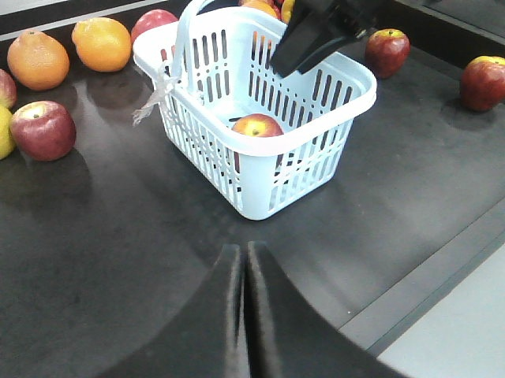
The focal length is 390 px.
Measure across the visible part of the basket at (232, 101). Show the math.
Actual span ≈ 28.7 cm
Edge pixels: (133, 47), (338, 160)
Span in the image = √((338 − 133)² + (160 − 47)²) = 234 px
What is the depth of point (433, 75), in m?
0.71
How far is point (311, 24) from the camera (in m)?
0.34
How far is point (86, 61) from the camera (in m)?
0.67
